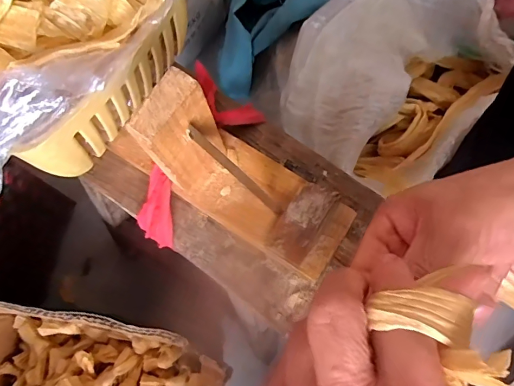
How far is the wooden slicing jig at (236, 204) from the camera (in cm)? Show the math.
Endpoints: (143, 102), (331, 256)
True span ≈ 15.4 cm
Span in the image = √((331 − 143)² + (256 − 102)²) = 243 px
Focal length ≈ 430 px
Depth = focal length × true span / span in the image = 430 × 15.4 / 243 = 27.3 cm
